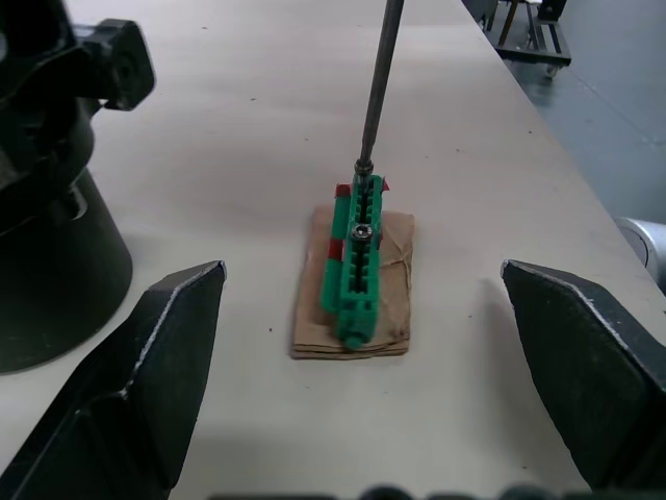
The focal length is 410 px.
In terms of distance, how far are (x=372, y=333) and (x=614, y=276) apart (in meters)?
0.075

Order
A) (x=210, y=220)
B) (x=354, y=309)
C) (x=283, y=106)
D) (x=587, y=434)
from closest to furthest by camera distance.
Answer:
(x=587, y=434) < (x=354, y=309) < (x=210, y=220) < (x=283, y=106)

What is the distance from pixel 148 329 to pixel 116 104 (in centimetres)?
3.8

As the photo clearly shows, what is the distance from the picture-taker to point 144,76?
73 millimetres

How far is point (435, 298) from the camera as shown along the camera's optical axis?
110 millimetres

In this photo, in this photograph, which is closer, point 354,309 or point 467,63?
point 354,309

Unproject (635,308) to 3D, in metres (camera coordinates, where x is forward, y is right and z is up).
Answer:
(0.108, 0.080, -0.016)

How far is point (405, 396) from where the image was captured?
92 millimetres

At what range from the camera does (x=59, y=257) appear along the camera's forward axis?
82mm

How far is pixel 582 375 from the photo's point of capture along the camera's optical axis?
0.070 m

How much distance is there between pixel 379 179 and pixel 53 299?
7.9cm

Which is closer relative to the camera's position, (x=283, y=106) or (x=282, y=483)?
(x=282, y=483)

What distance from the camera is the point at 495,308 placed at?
0.108m

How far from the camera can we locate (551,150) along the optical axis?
0.162 m

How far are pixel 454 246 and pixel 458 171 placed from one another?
40 mm

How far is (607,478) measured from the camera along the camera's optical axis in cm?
6.4

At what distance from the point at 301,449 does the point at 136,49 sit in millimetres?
82

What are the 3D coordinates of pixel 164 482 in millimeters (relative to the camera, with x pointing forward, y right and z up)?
(66, -27, -38)

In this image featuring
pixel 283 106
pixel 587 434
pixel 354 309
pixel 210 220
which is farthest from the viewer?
pixel 283 106

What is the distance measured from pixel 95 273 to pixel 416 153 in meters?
0.116

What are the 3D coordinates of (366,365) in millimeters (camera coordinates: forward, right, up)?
(97, 8, -27)

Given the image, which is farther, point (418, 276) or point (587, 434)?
point (418, 276)

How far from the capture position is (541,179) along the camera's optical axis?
148 millimetres
